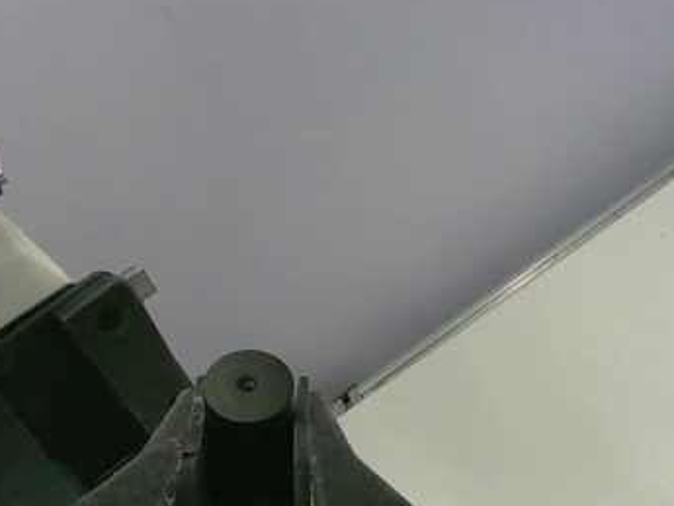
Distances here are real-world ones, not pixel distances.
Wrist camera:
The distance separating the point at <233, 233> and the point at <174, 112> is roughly 12 cm.
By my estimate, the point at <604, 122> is 70 cm from the camera.
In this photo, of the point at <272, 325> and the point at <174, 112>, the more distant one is the point at <272, 325>.
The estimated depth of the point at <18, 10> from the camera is 54 cm.
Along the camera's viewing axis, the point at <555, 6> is 64 cm out.
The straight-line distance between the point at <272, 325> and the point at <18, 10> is 34 cm.
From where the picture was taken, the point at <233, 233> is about 66 cm away.
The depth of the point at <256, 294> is 69 cm.
